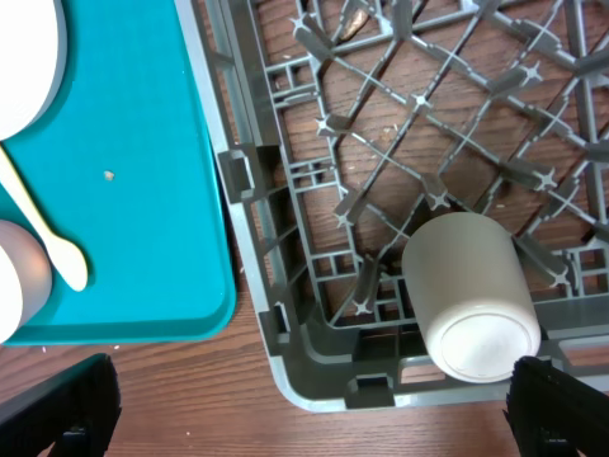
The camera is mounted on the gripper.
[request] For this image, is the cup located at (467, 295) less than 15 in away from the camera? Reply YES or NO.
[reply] YES
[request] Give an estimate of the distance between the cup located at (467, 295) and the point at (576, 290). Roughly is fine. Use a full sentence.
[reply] The cup located at (467, 295) and the point at (576, 290) sit about 5 in from each other.
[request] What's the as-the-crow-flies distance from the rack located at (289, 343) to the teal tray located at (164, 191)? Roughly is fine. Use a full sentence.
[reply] The 3D distance between the rack located at (289, 343) and the teal tray located at (164, 191) comes to 7 in.
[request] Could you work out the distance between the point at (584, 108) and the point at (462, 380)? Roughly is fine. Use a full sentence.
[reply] In the real scene, the point at (584, 108) and the point at (462, 380) are separated by 7 in, point to point.
